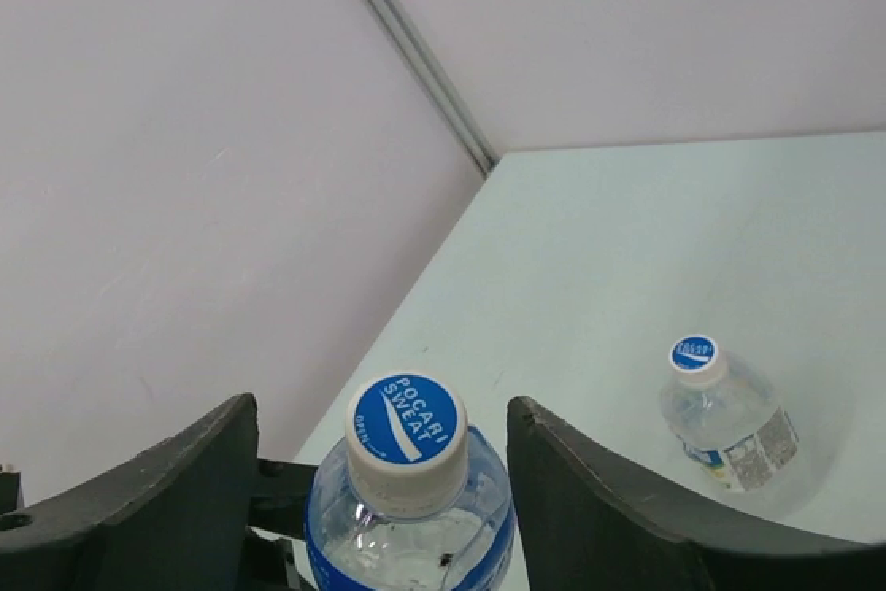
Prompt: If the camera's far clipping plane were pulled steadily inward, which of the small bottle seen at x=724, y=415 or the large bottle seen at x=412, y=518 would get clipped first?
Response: the small bottle

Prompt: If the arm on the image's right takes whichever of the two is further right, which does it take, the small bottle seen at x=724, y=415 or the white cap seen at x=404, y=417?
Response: the small bottle

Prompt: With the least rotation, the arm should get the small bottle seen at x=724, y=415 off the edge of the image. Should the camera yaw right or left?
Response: left

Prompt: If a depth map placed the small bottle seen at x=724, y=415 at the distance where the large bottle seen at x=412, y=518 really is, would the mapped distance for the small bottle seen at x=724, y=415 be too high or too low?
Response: too low

